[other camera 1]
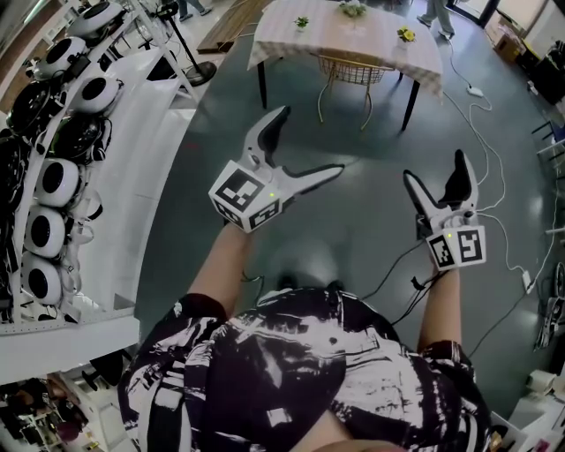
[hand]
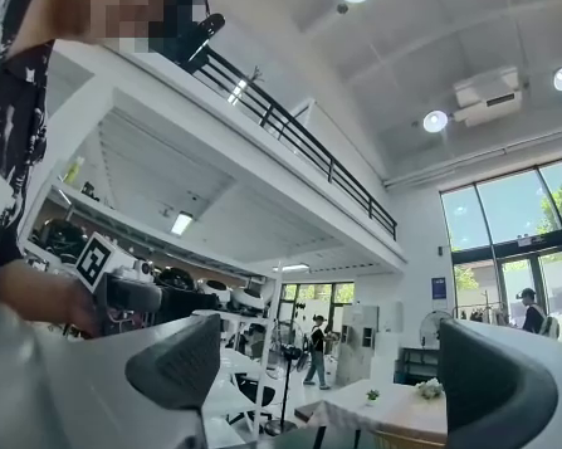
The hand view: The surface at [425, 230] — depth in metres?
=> Somewhere near 2.93 m.
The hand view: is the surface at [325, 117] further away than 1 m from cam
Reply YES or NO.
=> YES
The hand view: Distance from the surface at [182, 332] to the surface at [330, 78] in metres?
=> ~3.51 m
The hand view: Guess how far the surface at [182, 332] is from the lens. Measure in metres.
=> I'd estimate 0.07 m.
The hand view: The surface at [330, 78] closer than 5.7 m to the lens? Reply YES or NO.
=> YES
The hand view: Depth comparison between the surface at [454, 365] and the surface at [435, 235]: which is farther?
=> The surface at [435, 235], I'd say.
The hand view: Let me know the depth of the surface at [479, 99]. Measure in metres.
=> About 1.61 m.
